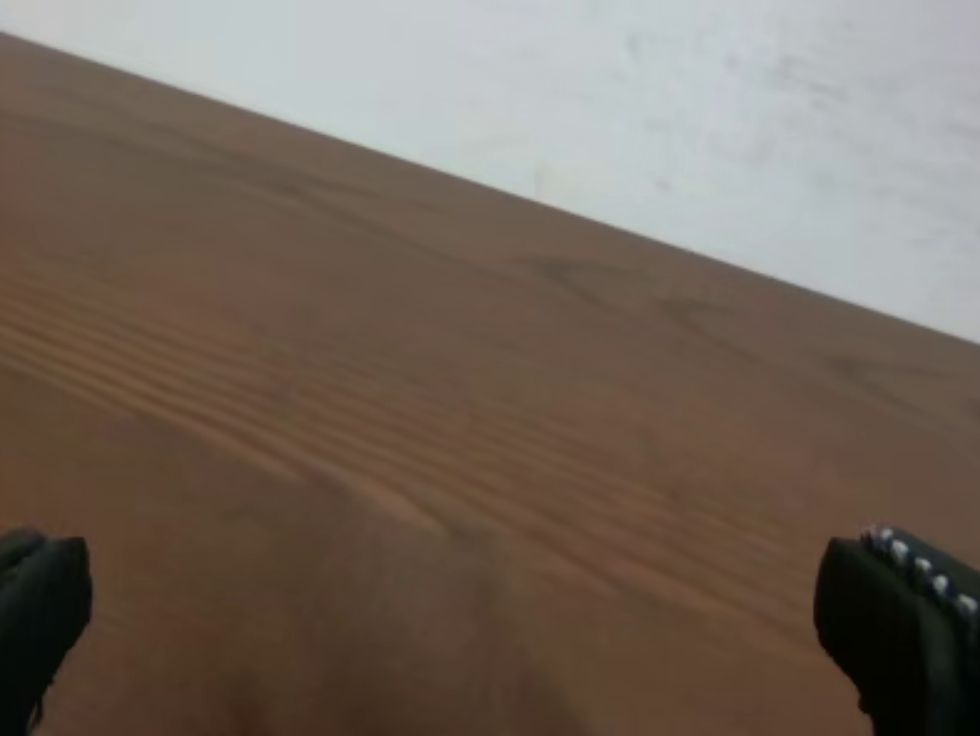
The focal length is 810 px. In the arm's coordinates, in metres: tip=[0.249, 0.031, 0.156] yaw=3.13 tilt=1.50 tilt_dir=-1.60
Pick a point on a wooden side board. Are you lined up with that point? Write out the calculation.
Wooden side board: at (458, 451)
Spot straight below the gripper: below the picture
Error right in the picture: about 0.040 m
Error up in the picture: about 0.216 m
Picture right, in the arm's axes = (cos(yaw), sin(yaw)) = (cos(3.13), sin(3.13)) = (-1.000, 0.012)
Picture up, in the arm's axes = (-sin(yaw), cos(yaw)) = (-0.012, -1.000)
Move = error right * picture right + error up * picture up = 0.040 * (-1.000, 0.012) + 0.216 * (-0.012, -1.000) = (-0.043, -0.216) m
New position = tip + move = (0.249, 0.031) + (-0.043, -0.216) = (0.206, -0.185) m
Distance to move = sqrt((-0.043)^2 + (-0.216)^2) = 0.220 m
Lined up (within 0.02 m)? 0.220 >= 0.02, so no
